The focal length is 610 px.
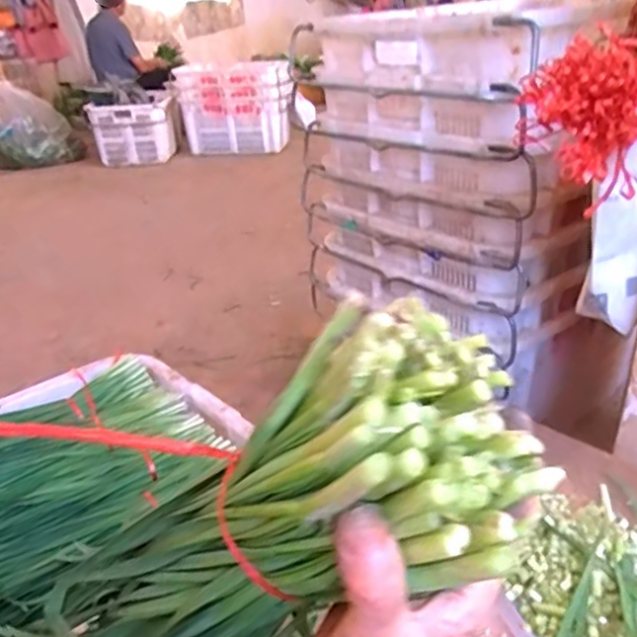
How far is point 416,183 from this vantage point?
3.253 feet

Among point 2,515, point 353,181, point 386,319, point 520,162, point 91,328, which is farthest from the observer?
point 91,328

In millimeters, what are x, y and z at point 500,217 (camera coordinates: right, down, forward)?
(261, -145, 873)

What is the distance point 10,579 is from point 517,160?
0.801 meters

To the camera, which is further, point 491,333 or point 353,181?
point 353,181

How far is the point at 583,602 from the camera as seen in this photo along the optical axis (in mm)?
498

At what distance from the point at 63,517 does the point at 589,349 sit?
39.68 inches

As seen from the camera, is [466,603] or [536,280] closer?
[466,603]

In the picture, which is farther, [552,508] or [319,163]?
[319,163]

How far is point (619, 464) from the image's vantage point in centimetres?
68.0

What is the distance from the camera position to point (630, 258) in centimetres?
72.4

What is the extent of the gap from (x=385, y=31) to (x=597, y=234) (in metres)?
0.458

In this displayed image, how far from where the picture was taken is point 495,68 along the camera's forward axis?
828 mm

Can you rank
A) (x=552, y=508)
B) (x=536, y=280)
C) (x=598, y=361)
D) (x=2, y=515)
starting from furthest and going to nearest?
1. (x=598, y=361)
2. (x=536, y=280)
3. (x=2, y=515)
4. (x=552, y=508)

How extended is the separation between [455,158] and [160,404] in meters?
0.565

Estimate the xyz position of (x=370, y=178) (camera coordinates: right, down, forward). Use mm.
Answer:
(92, -244, 1070)

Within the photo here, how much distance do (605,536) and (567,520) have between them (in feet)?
0.120

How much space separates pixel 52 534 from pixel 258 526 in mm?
549

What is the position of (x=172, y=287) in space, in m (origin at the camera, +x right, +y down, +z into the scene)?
(-0.513, -0.107, 2.173)

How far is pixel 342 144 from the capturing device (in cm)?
111.3

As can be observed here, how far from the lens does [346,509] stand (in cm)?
19.8

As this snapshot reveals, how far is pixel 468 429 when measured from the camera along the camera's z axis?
0.210 metres

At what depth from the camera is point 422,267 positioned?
40.81 inches
